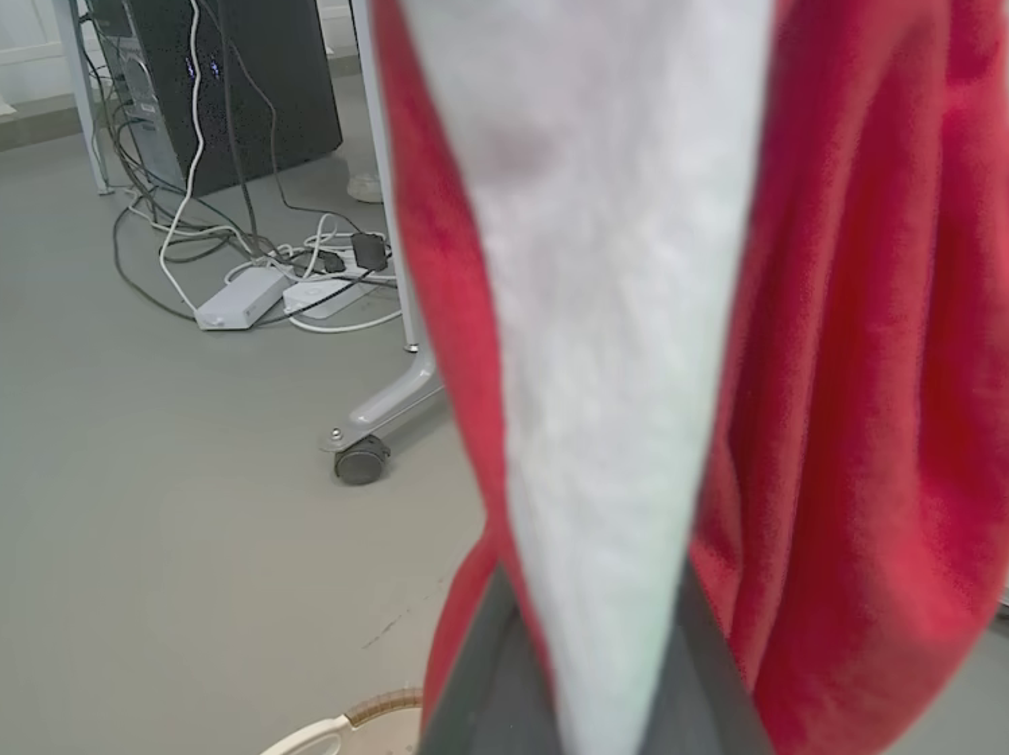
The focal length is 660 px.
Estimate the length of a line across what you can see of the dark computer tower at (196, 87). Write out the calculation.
Physical span ≈ 52.0 cm
Edge pixels: (121, 95), (329, 74)
Span in the image = sqrt((329 - 121)^2 + (95 - 74)^2) = 209 px
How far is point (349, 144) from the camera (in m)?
1.98
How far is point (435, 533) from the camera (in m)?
0.75
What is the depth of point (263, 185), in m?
1.67
